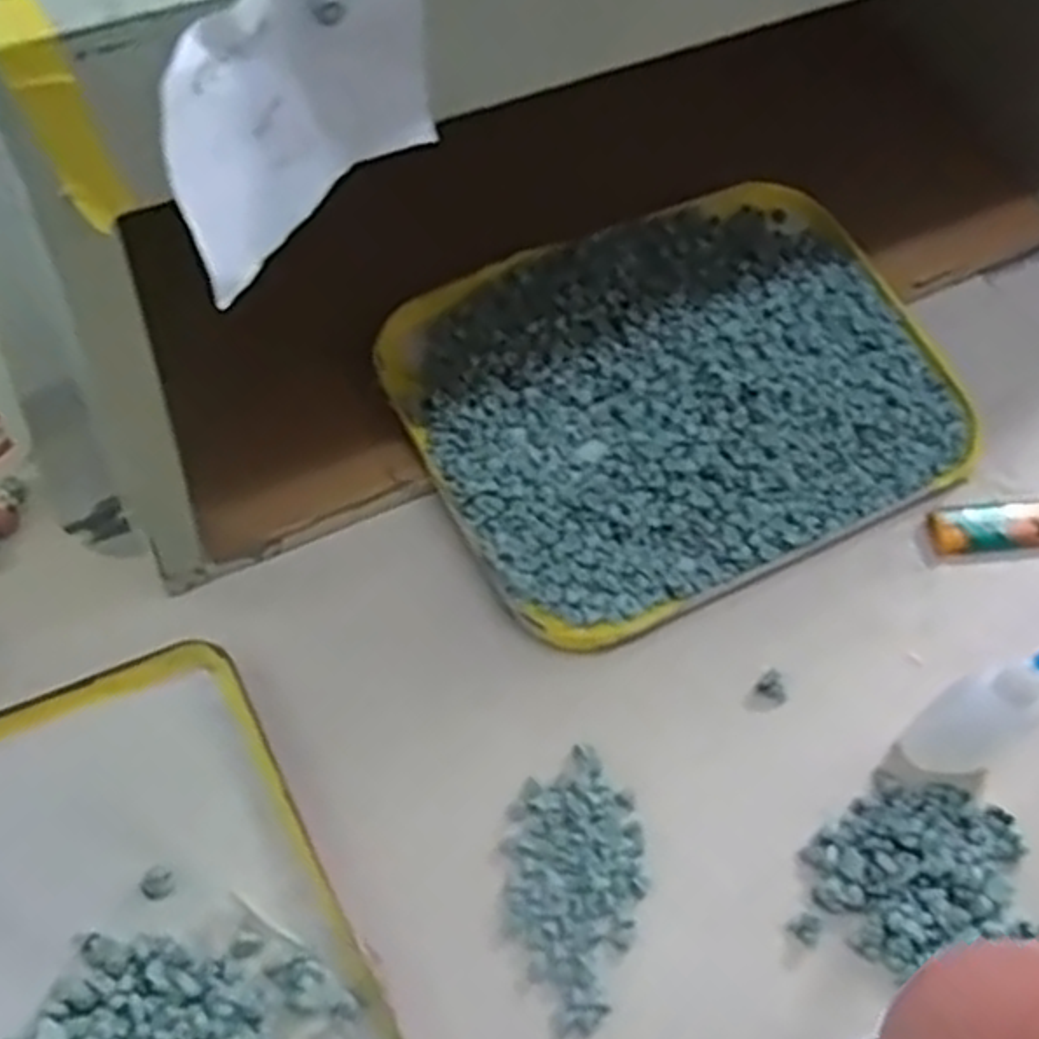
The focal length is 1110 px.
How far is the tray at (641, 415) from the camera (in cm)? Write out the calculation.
Edges: (451, 517), (904, 305)
Real span: about 25.2 cm
Apparent span = sqrt((904 - 451)^2 + (517 - 305)^2) = 500 px
Depth = focal length * real span / apparent span = 1110 * 25.2 / 500 = 55.9 cm
